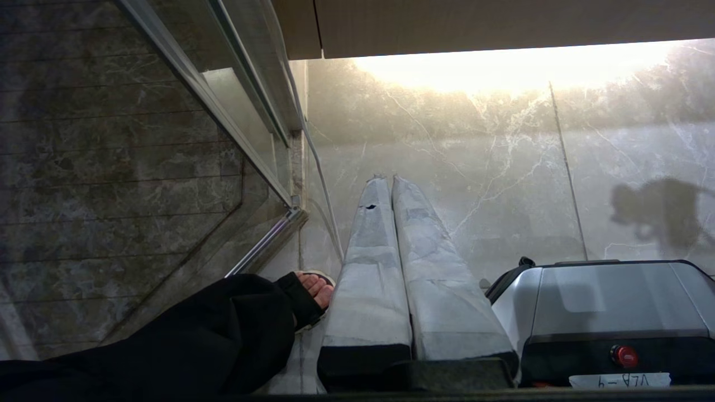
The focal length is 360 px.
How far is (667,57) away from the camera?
78.0cm

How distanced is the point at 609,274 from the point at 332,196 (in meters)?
0.46

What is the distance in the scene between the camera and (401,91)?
0.77m

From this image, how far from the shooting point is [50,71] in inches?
29.22

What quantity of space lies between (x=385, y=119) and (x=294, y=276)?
37.1 cm

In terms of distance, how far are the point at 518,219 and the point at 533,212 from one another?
0.113 feet

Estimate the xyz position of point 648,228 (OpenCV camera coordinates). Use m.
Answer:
(0.573, 0.046, 0.684)

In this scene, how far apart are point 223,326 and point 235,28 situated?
366 mm

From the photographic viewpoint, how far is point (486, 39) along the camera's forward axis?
1.822ft

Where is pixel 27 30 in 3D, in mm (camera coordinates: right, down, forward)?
(-680, -365, 766)

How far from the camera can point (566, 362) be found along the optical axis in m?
0.41

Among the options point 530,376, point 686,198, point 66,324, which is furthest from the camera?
point 686,198

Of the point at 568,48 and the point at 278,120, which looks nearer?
the point at 278,120

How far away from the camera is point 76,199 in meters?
0.67

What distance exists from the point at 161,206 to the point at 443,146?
0.55 metres

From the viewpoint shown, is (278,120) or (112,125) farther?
(112,125)

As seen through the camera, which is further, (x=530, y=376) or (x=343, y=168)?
(x=343, y=168)

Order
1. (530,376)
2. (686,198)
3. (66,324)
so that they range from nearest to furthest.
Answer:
(530,376) → (66,324) → (686,198)

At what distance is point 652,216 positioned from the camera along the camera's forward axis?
68.9cm

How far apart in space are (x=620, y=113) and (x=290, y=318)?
778 mm

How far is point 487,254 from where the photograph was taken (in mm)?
675

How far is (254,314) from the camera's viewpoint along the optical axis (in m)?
0.52

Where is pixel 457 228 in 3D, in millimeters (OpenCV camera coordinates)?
(202, 46, 688)
